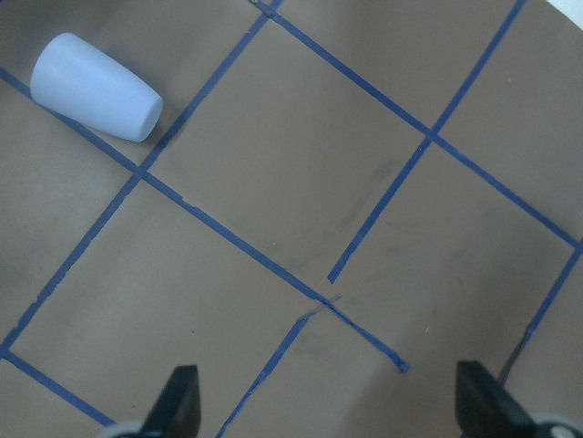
Quick one: is the cup under 8.7 cm wide? Format: JSON

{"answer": true}

